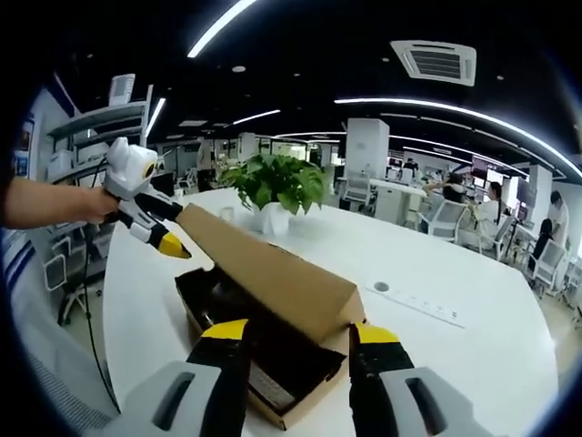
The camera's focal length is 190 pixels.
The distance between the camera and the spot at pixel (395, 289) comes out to 0.43 meters.
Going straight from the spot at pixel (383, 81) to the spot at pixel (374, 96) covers 0.65 meters.
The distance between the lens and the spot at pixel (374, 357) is 0.07 meters.
